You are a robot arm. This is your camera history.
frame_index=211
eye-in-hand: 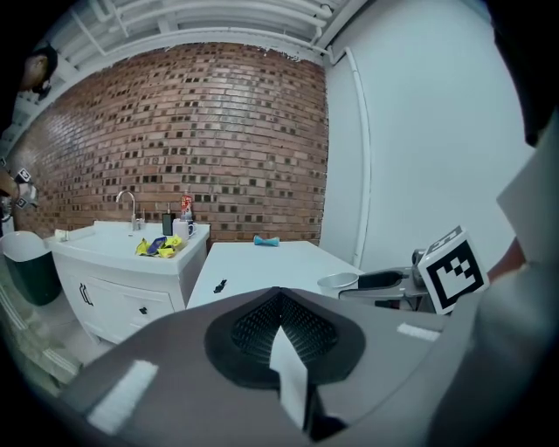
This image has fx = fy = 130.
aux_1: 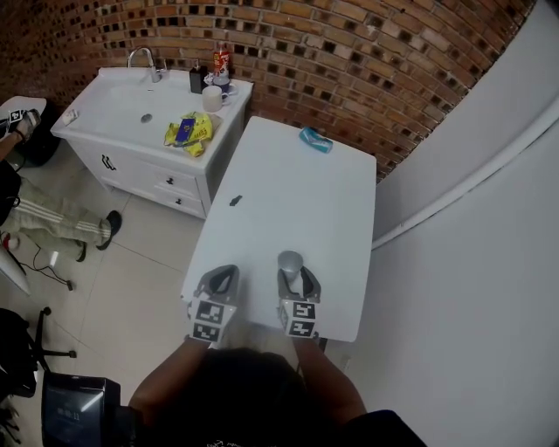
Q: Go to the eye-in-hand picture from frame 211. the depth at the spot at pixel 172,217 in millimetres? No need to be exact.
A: about 648 mm
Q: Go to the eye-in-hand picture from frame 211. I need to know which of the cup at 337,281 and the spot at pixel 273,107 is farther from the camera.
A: the spot at pixel 273,107
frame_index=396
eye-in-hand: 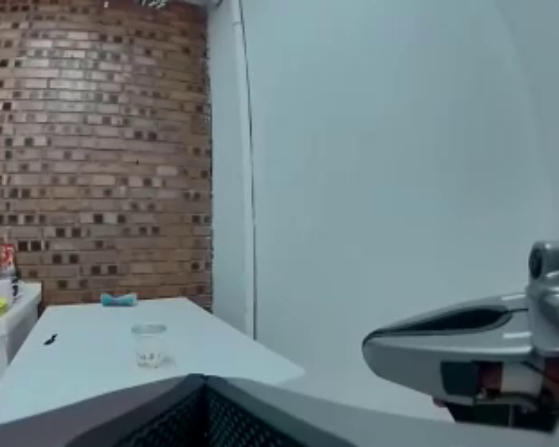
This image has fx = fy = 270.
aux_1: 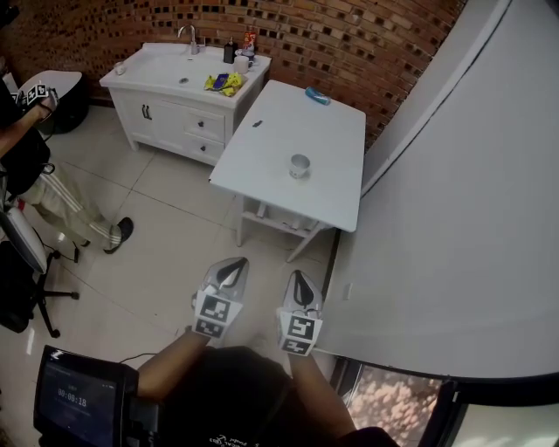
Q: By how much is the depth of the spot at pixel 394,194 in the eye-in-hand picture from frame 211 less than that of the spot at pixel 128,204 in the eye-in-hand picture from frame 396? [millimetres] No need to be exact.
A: 621 mm
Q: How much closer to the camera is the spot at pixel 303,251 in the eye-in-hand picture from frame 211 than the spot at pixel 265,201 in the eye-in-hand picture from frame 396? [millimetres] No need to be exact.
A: 324 mm
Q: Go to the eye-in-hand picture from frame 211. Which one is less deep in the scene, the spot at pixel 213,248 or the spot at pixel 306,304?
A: the spot at pixel 306,304
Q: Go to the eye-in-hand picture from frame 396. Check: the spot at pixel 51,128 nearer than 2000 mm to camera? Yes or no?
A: yes
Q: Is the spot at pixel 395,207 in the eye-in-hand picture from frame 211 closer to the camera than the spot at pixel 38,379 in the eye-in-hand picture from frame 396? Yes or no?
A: no
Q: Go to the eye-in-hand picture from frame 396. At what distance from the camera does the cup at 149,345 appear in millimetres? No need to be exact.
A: about 446 mm
